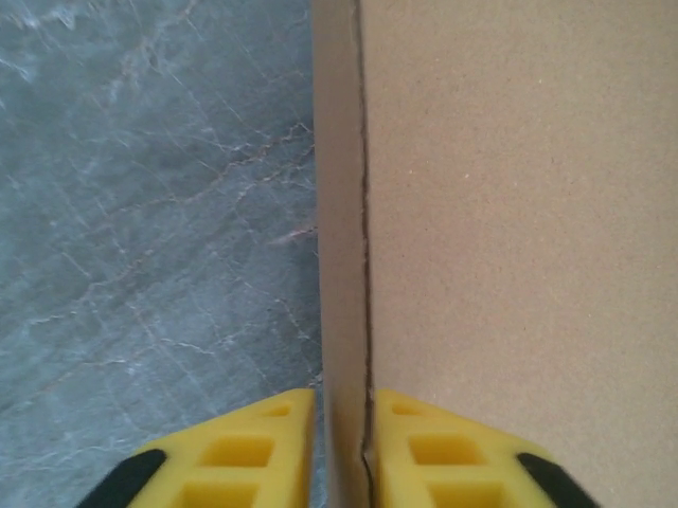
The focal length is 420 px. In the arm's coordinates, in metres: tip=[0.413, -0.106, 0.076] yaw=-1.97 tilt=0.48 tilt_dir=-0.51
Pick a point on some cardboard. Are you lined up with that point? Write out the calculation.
Cardboard: at (498, 137)
Spot straight below the gripper: (331, 351)
Gap right in the image: about 0.063 m
Gap up in the image: about 0.079 m
Image right, in the arm's axes = (cos(yaw), sin(yaw)) = (cos(-1.97), sin(-1.97)) = (-0.389, -0.921)
Image up, in the arm's axes = (-sin(yaw), cos(yaw)) = (0.921, -0.389)
Move = gap right * image right + gap up * image up = 0.063 * (-0.389, -0.921) + 0.079 * (0.921, -0.389) = (0.048, -0.089) m
Goal = tip + move = (0.413, -0.106) + (0.048, -0.089) = (0.461, -0.195) m
Length of the move = sqrt(0.048^2 + (-0.089)^2) = 0.101 m
Lined up (within 0.02 m)? 0.101 >= 0.02, so no
